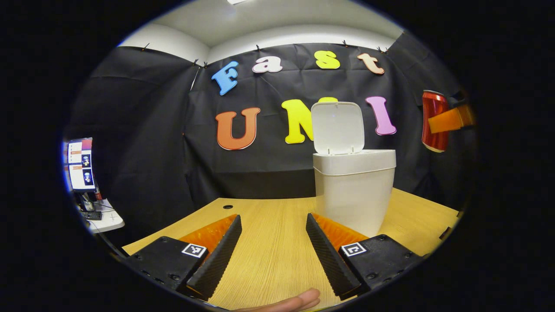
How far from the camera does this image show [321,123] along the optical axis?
40.6cm

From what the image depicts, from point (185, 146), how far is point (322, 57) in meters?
1.179

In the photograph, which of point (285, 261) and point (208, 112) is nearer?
point (285, 261)

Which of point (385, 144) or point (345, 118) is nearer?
point (345, 118)

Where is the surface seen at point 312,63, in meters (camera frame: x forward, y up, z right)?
(0.708, 0.736, 0.245)

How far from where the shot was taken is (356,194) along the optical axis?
23.7 centimetres

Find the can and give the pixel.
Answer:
(428, 108)

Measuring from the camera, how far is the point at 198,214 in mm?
481

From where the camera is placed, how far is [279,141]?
75.7 centimetres

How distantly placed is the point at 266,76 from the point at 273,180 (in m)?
0.747

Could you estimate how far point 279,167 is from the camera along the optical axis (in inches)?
29.19

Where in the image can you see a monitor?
[80, 165]

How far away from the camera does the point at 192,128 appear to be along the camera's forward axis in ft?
2.536

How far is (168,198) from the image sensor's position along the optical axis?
61.2 centimetres

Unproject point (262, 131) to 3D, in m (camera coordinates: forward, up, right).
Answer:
(0.777, 0.182, -0.077)

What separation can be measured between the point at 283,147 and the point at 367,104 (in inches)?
23.90

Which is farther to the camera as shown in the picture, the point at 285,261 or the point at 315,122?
the point at 315,122

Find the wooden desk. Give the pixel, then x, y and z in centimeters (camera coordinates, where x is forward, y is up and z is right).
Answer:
[268,251], at (27.5, -26.5, -2.0)

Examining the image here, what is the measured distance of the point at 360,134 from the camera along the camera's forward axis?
0.389m

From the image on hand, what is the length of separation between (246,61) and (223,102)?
17.39 inches
